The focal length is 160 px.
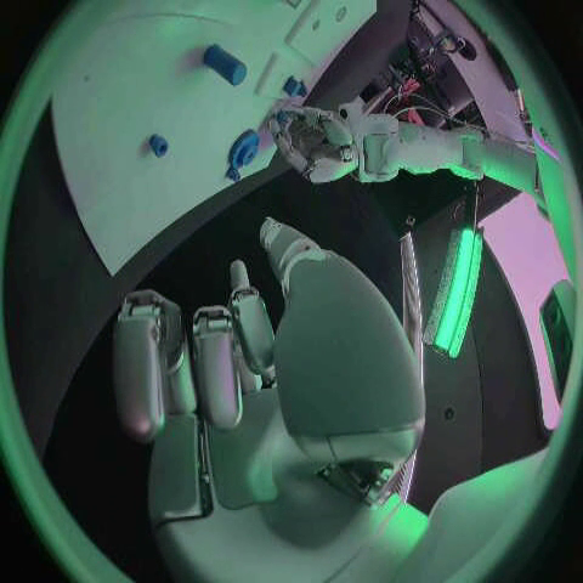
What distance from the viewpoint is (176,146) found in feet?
0.411

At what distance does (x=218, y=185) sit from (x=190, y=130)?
0.135m

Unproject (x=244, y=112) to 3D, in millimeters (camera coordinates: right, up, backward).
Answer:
(-59, 199, -170)

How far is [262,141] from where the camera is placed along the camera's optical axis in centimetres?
27.1

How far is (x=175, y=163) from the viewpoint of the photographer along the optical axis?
0.141 meters

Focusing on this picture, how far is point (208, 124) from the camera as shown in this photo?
0.140 meters

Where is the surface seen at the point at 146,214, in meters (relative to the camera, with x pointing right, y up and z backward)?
(-0.174, 0.076, -0.149)

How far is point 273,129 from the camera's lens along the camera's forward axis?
0.738 feet

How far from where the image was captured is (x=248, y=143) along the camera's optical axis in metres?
0.222

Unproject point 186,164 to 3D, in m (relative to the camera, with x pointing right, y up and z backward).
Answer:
(-0.126, 0.127, -0.158)

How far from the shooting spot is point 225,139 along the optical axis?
184mm

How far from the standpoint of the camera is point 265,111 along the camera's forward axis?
198mm

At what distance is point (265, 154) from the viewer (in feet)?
1.075
